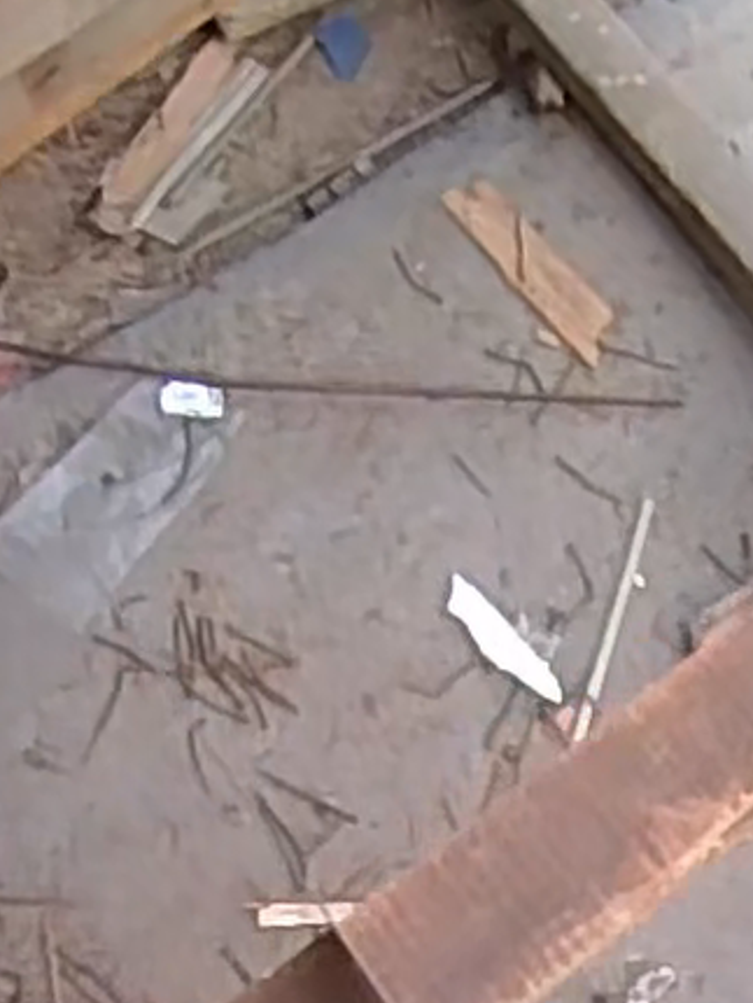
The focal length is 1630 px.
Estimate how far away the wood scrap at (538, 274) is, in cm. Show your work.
Endpoints: (445, 191), (600, 360)
True size ≈ 22.0 cm
Size in pixels = √((600 - 445)² + (360 - 191)²) = 229 px
Depth = focal length · true size / size in pixels = 1630 · 22.0 / 229 = 156.6 cm
